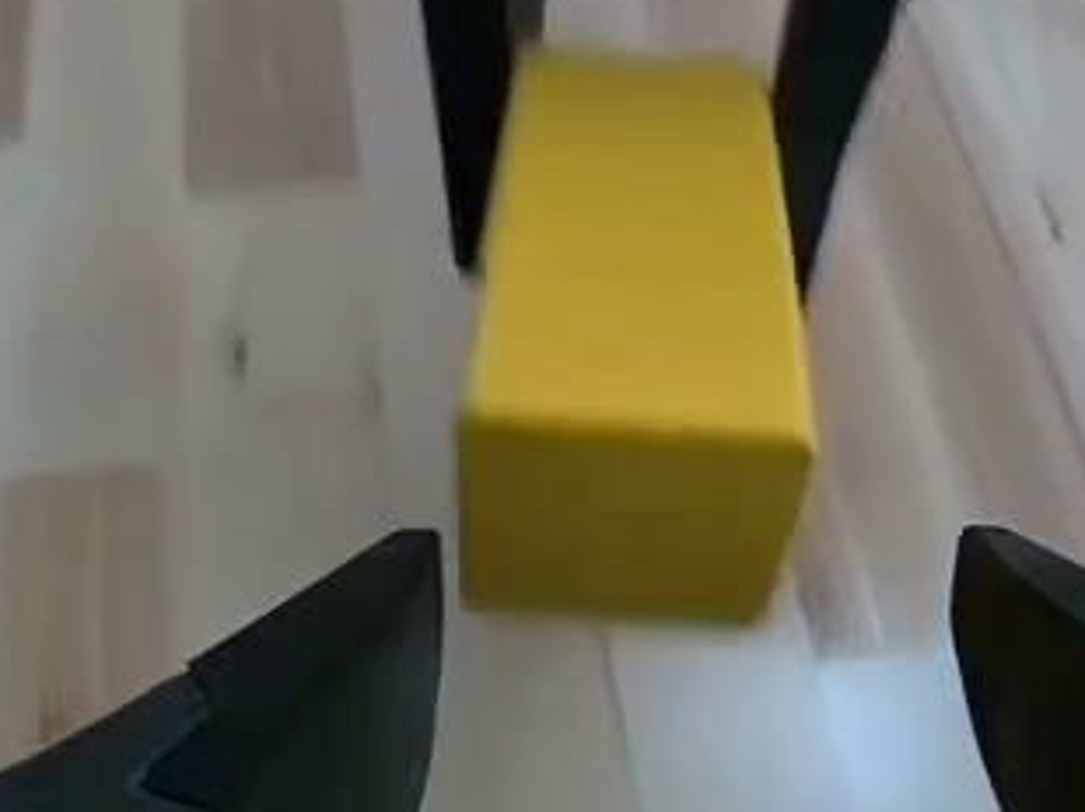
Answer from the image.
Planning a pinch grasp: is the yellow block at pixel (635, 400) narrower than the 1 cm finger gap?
No.

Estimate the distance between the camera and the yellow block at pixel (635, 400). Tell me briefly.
9.0 cm from the camera.

